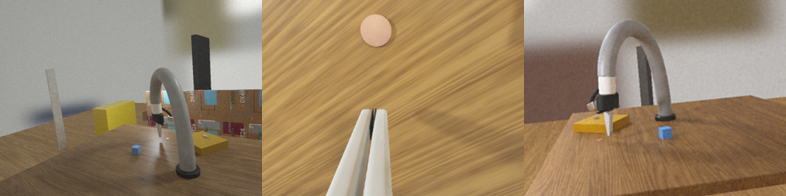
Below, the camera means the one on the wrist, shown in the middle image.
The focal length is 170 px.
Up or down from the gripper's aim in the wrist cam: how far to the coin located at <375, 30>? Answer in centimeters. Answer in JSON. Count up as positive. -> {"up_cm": 4.5}
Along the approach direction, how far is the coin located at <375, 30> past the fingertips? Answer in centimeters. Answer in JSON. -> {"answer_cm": 2.0}
